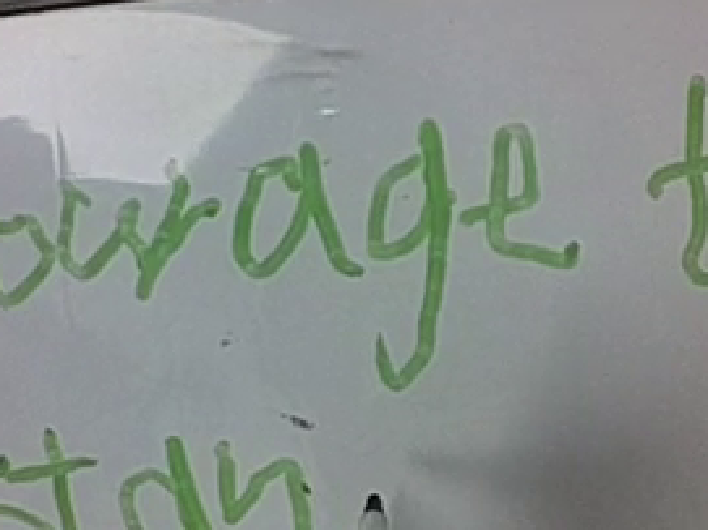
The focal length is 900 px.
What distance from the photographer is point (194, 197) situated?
0.500ft

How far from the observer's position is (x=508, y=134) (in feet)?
0.483

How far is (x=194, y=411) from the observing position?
6.33 inches

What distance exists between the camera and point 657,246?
0.150 metres

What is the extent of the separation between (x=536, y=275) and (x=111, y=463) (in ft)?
0.283

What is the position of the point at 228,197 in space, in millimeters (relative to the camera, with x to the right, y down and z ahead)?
(-21, -12, 152)

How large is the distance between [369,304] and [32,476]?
0.075 metres

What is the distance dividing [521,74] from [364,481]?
0.255 ft

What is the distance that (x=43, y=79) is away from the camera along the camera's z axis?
14.9 centimetres

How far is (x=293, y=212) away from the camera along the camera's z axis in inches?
5.98

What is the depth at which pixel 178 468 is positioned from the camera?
16.3 cm

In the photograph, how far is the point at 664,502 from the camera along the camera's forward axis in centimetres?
16.0

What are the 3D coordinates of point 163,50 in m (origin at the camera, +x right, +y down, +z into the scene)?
(-0.032, -0.036, 0.147)

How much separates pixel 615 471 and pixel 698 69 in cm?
7.4

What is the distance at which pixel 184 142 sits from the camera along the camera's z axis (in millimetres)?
150

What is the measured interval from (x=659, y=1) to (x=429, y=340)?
0.070 m

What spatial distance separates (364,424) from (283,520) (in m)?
0.025

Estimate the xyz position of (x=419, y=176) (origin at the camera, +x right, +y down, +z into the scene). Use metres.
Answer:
(0.011, -0.015, 0.149)
